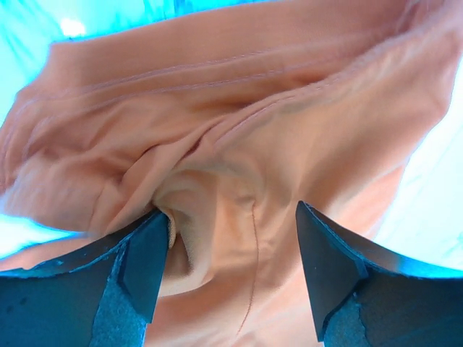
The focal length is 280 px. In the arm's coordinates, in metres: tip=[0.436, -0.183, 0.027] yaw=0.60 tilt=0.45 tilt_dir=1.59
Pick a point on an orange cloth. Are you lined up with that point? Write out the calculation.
Orange cloth: at (219, 117)
Where the gripper would land: (231, 207)
Error right in the image ≈ -0.005 m
Error up in the image ≈ 0.049 m
Image right, in the arm's axes = (cos(yaw), sin(yaw)) = (cos(0.60), sin(0.60)) = (0.825, 0.565)
Image up, in the arm's axes = (-sin(yaw), cos(yaw)) = (-0.565, 0.825)
Move = error right · image right + error up · image up = -0.005 · (0.825, 0.565) + 0.049 · (-0.565, 0.825) = (-0.032, 0.038) m
Goal = tip + move = (0.436, -0.183) + (-0.032, 0.038) = (0.404, -0.145) m
Distance to move = √((-0.032)² + 0.038²) = 0.050 m
Lined up (within 0.02 m)? 0.050 ≥ 0.02, so no
